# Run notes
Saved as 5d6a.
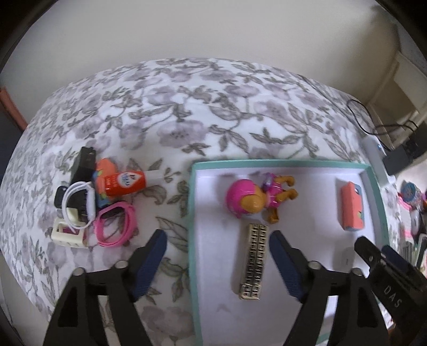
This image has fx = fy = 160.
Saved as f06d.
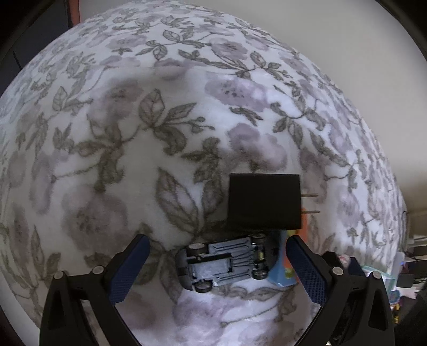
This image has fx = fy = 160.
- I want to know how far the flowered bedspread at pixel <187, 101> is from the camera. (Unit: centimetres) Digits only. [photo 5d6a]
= 25.5
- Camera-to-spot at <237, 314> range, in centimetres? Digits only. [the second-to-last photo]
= 13.8
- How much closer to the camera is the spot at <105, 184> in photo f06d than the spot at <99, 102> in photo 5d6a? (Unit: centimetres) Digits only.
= 16.1
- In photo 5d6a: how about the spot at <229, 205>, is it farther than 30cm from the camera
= No.
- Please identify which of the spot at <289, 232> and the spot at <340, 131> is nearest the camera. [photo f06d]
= spot at <289, 232>
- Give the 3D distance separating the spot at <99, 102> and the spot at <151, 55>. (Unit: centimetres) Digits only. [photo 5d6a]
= 21.3
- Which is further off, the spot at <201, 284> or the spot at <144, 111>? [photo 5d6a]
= spot at <144, 111>
